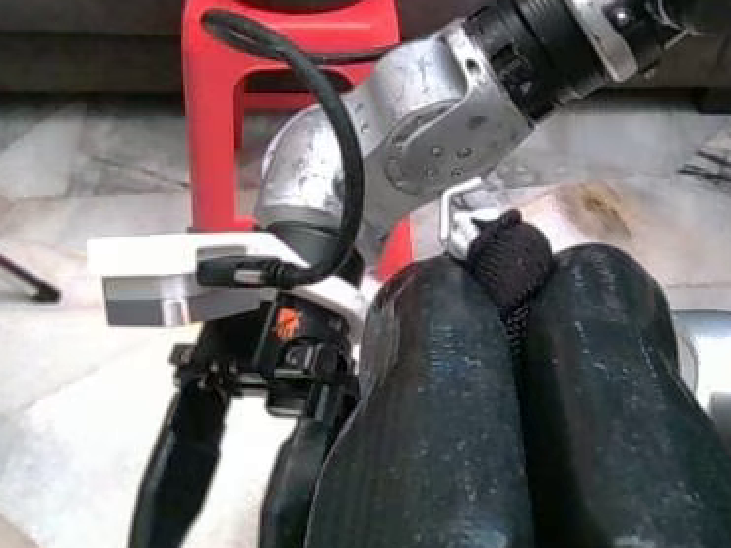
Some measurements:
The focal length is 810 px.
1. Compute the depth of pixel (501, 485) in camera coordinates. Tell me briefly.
The estimated depth of pixel (501, 485) from the camera is 6.0 centimetres.
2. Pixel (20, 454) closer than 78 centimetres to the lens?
No.
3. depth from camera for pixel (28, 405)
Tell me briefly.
The estimated depth of pixel (28, 405) from the camera is 109.9 centimetres.
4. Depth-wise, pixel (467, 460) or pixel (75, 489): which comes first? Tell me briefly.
Pixel (467, 460) and pixel (75, 489) differ in depth, and the closer of them is pixel (467, 460).
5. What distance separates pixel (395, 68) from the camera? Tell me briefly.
Pixel (395, 68) has a depth from the camera of 33.6 centimetres.
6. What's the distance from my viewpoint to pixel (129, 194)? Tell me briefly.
The range from the camera to pixel (129, 194) is 135.5 centimetres.
